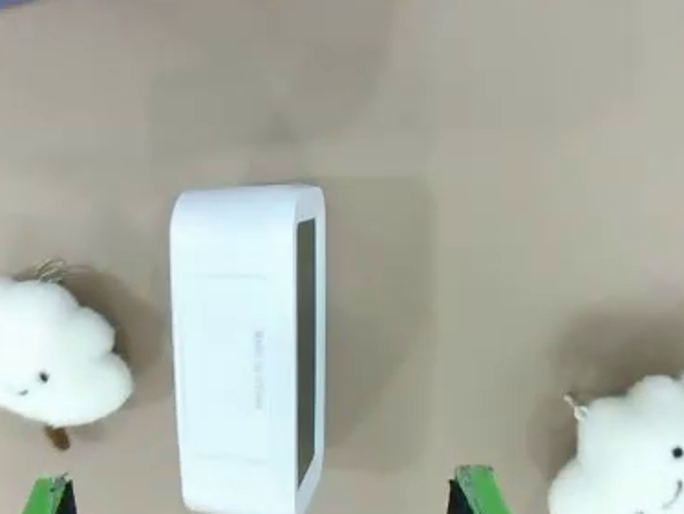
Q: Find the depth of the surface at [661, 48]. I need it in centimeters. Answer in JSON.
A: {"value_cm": 27.3}
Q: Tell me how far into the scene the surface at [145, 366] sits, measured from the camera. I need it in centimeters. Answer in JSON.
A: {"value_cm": 32.3}
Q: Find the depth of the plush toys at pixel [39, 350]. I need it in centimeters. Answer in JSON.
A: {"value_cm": 28.1}
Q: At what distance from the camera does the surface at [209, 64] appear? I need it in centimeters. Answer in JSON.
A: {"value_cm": 30.0}
